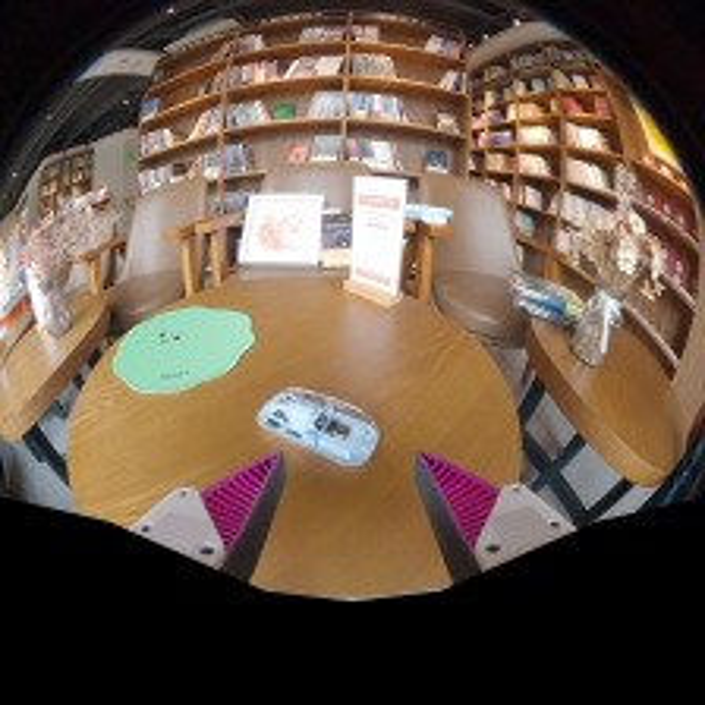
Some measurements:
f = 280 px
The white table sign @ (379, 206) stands 0.21 m high.
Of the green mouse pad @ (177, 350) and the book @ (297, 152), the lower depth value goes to the green mouse pad.
